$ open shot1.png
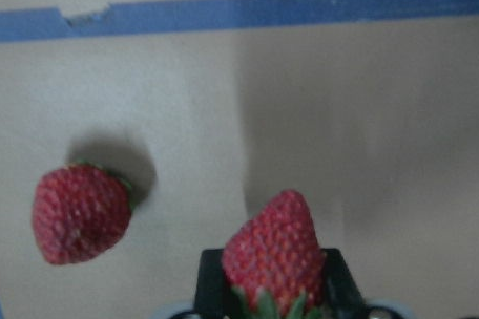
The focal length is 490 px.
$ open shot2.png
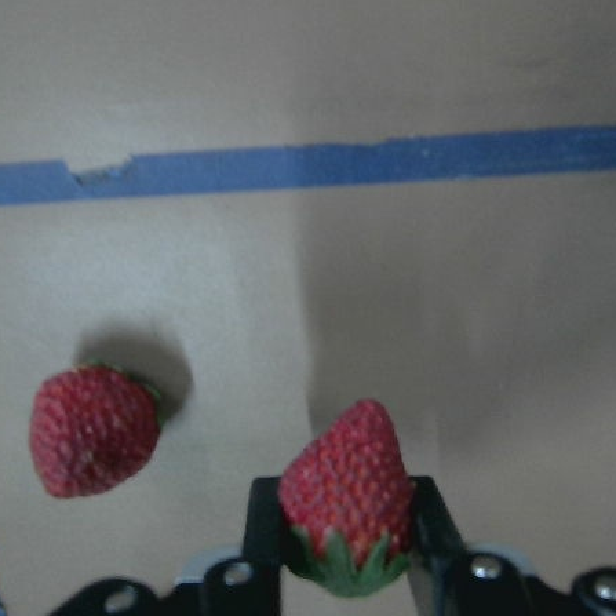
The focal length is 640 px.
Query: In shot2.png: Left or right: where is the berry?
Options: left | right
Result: left
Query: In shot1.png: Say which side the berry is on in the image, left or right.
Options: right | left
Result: left
